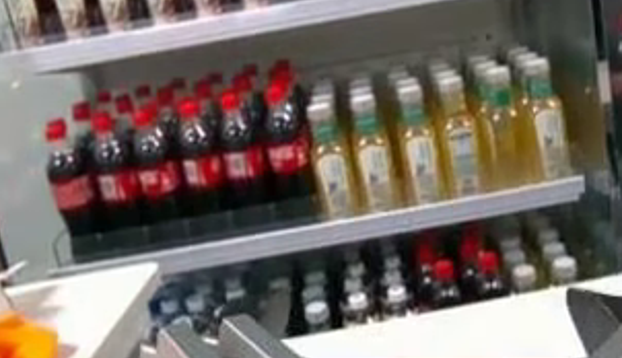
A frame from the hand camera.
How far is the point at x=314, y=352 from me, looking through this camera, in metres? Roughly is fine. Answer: 0.58m.
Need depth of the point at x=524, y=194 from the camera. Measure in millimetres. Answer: The camera is 1075mm from the point at x=524, y=194.
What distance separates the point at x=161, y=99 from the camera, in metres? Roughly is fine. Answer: The camera is 1.25m from the point at x=161, y=99.
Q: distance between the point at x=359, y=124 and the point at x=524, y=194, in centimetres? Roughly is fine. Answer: The distance is about 29cm.
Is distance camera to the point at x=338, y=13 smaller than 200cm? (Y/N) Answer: Y
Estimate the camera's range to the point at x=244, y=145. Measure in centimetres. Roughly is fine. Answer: The camera is 111cm from the point at x=244, y=145.
